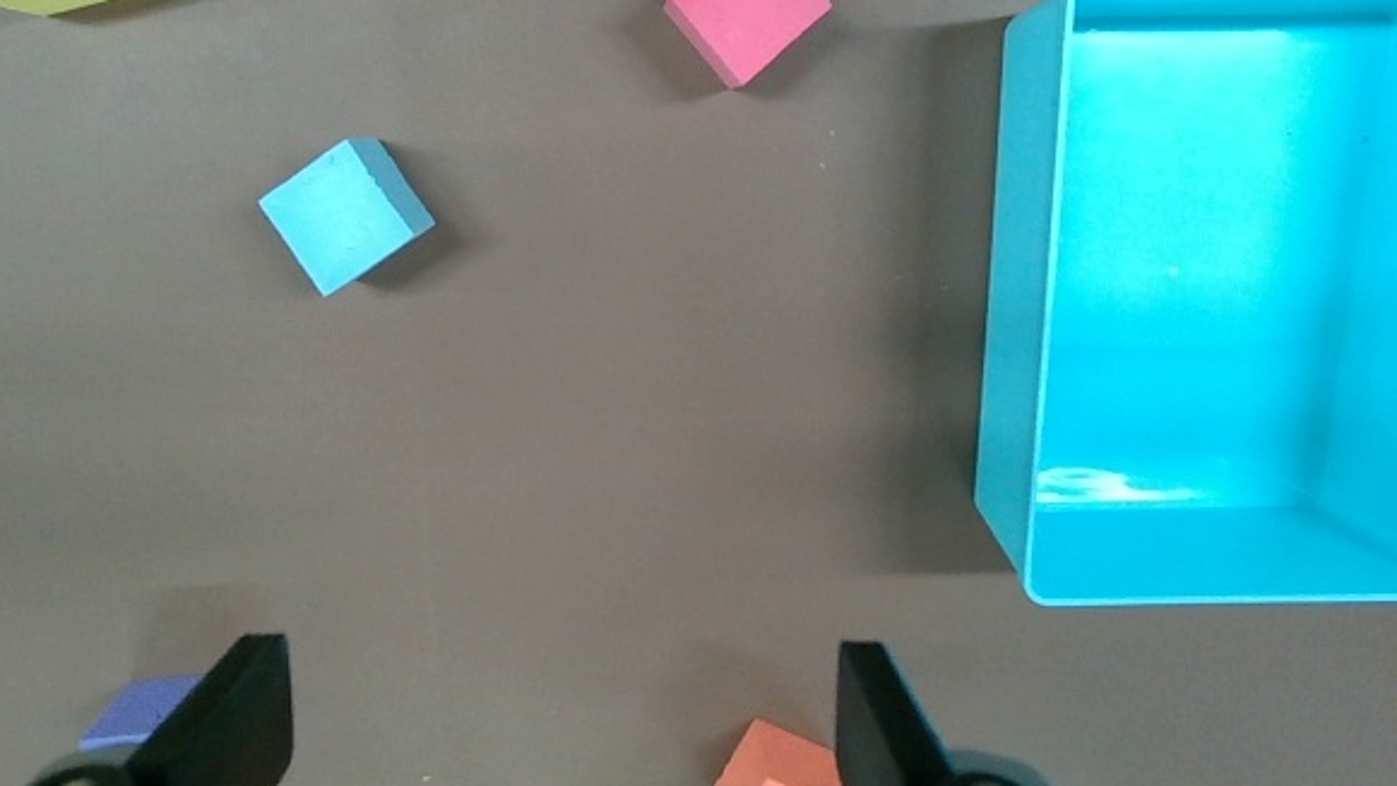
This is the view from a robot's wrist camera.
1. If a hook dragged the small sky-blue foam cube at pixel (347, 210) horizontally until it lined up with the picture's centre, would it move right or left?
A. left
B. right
B.
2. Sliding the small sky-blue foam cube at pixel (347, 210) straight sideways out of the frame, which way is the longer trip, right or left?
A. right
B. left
A.
